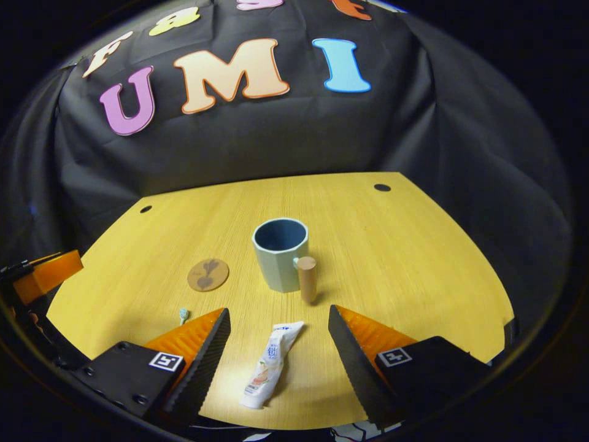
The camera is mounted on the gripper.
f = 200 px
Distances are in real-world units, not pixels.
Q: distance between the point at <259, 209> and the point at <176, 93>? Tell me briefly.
approx 56.4 cm
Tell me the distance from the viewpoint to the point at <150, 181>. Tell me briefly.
Around 62.7 cm.
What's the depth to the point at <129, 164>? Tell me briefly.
Its depth is about 55.1 cm.
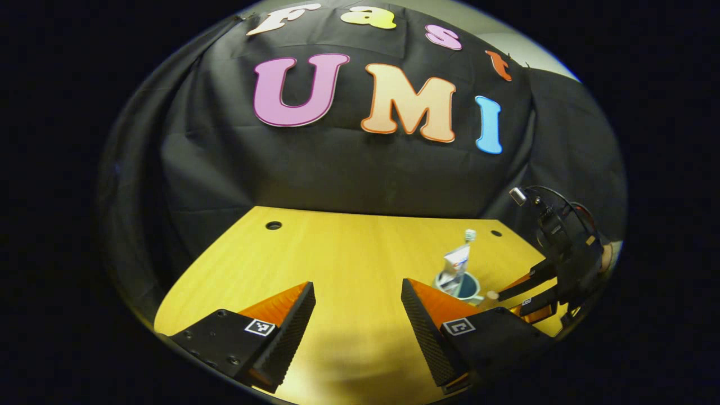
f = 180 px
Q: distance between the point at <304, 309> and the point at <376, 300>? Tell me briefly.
approx 22.1 cm
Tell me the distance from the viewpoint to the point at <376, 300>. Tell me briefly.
Around 28.8 cm.
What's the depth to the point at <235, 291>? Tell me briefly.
Its depth is about 24.3 cm.
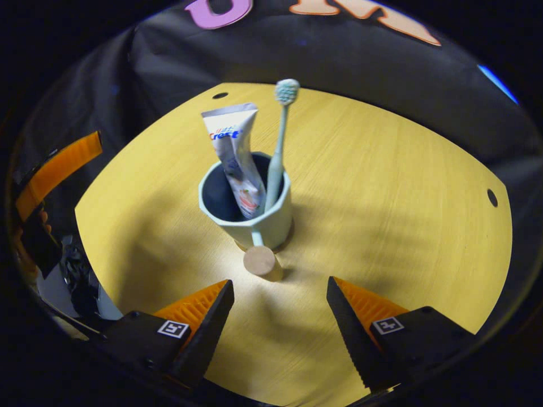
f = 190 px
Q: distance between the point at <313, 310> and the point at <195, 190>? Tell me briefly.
approx 29.4 cm
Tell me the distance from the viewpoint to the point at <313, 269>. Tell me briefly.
Around 22.1 cm.
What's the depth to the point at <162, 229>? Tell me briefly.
Its depth is about 28.7 cm.
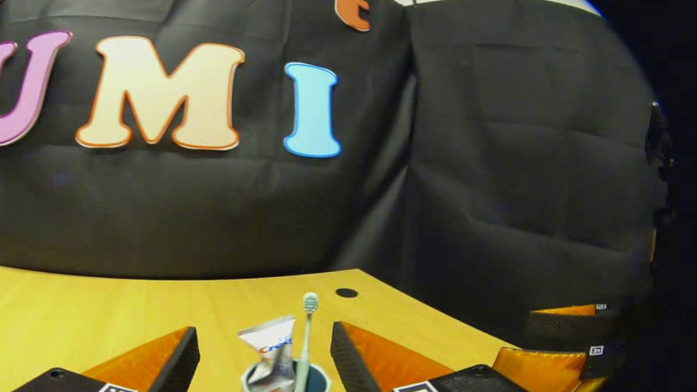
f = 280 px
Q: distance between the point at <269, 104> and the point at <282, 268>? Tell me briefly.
approx 46.5 cm
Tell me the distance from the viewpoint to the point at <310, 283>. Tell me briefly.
Around 62.8 cm.
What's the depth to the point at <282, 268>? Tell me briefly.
Its depth is about 65.7 cm.
